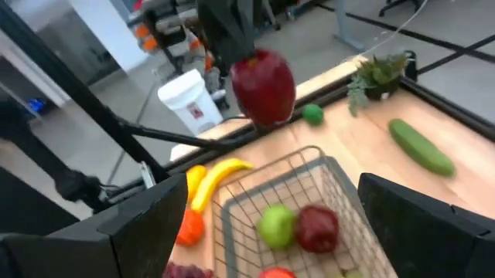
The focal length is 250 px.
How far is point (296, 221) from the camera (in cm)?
43.2
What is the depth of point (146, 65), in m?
5.521
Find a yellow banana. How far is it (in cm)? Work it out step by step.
Pixel: (229, 165)
Opposite edges: (191, 204), (241, 160)
Size in the image = sqrt((241 - 191)^2 + (204 - 160)^2) = 67 px
Actual size: about 17.0 cm
Distance from the camera = focal length * actual size / size in the image = 250 * 17.0 / 67 = 63.4 cm
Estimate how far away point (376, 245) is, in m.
0.396
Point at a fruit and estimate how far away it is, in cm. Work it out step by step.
Pixel: (413, 142)
Opposite edges: (389, 123), (451, 174)
Size in the image = sqrt((451 - 389)^2 + (174 - 123)^2) = 80 px
Actual size: about 15.0 cm
Distance from the camera = focal length * actual size / size in the image = 250 * 15.0 / 80 = 46.9 cm
